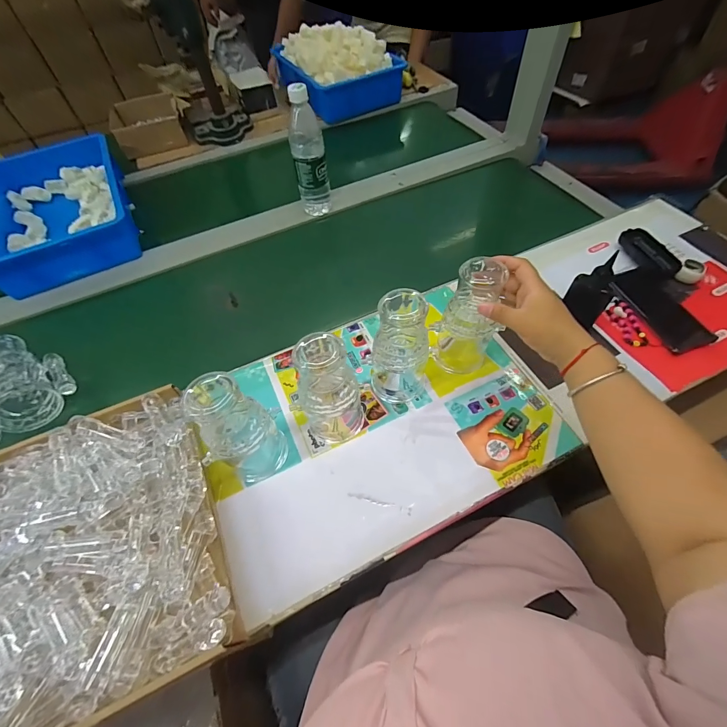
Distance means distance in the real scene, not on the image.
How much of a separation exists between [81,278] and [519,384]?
847mm

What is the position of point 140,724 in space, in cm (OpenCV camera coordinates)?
(-32.7, 53.0, 51.7)

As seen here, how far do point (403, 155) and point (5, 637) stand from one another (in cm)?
137.5

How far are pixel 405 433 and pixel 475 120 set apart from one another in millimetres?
1124

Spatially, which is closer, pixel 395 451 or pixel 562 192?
pixel 395 451

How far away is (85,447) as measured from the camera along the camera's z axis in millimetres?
413

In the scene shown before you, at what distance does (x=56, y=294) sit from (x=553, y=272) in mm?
970

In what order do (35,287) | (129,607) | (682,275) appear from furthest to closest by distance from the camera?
(35,287), (682,275), (129,607)

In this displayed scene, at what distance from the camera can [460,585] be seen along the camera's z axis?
40.8 cm

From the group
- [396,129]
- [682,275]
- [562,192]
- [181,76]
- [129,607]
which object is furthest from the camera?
[181,76]

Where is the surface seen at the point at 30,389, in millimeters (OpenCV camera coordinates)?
(-512, 40, 542)

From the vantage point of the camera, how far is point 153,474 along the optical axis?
0.434 meters

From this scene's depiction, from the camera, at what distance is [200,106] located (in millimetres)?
1055

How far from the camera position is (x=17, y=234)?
73.6 centimetres

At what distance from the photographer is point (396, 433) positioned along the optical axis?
48.8 cm

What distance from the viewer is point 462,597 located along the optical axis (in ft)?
1.246

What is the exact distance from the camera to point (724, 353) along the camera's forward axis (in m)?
0.509

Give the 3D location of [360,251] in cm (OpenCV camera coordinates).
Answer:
(-0.8, -30.3, 95.7)

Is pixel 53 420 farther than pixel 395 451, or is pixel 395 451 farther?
pixel 53 420

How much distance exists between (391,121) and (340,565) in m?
1.225

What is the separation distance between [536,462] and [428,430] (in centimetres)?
14.2

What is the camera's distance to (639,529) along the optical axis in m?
0.316
